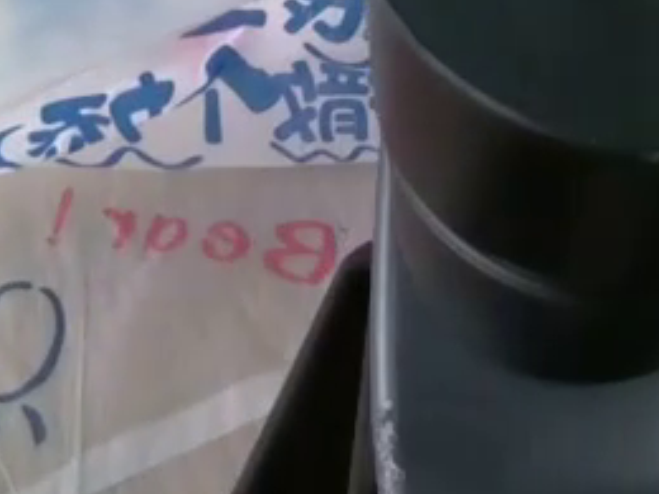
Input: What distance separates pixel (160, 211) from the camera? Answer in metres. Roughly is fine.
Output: 0.20m
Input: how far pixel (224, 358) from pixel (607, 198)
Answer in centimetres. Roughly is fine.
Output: 15cm
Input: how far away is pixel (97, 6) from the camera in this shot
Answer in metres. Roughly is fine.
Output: 0.16m
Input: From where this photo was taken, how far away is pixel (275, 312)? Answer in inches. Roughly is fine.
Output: 7in
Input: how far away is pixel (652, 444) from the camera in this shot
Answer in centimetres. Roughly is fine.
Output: 7cm
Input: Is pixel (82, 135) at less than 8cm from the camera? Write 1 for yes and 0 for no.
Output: 0
